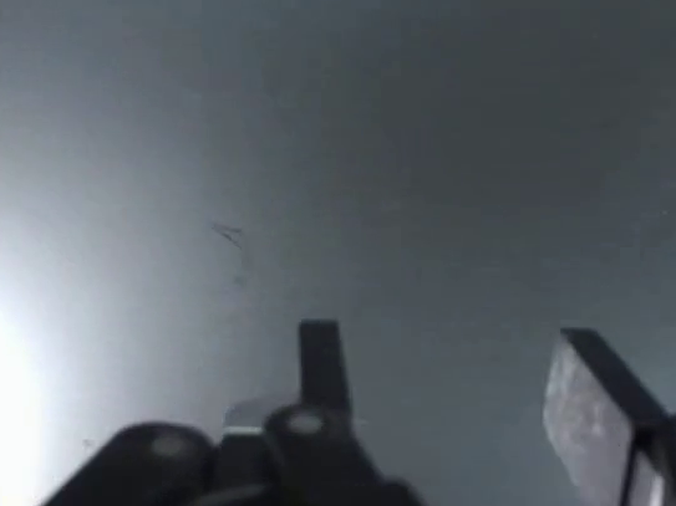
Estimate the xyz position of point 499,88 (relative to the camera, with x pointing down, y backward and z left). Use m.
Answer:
(-0.097, -0.551, -0.095)

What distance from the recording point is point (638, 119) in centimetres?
55.3

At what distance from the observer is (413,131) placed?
570 millimetres

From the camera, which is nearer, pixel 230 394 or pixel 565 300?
pixel 565 300

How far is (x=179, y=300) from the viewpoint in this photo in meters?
0.66

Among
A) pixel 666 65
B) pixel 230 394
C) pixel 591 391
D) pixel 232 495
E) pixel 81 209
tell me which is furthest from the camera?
pixel 230 394

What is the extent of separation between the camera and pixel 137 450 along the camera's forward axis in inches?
4.50

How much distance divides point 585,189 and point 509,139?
0.193 feet

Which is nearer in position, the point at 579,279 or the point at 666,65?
the point at 666,65

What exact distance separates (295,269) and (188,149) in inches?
4.39

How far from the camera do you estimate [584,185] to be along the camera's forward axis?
0.58 meters

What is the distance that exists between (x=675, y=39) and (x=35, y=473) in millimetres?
598

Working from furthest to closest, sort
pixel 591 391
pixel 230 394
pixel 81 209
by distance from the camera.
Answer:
pixel 230 394, pixel 81 209, pixel 591 391

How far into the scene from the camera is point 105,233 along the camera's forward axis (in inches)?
24.90

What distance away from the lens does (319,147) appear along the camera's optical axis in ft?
1.91

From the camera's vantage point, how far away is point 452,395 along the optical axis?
679mm

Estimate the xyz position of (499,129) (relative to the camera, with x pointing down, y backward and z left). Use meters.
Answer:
(-0.075, -0.564, -0.098)

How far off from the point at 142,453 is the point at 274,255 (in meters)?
0.52

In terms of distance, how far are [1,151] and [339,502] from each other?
56.5 cm

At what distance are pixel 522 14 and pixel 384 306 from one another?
0.720ft

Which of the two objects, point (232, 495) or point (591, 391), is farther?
point (591, 391)

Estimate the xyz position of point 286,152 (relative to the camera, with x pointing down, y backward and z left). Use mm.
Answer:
(-64, -586, 33)

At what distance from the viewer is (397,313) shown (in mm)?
645
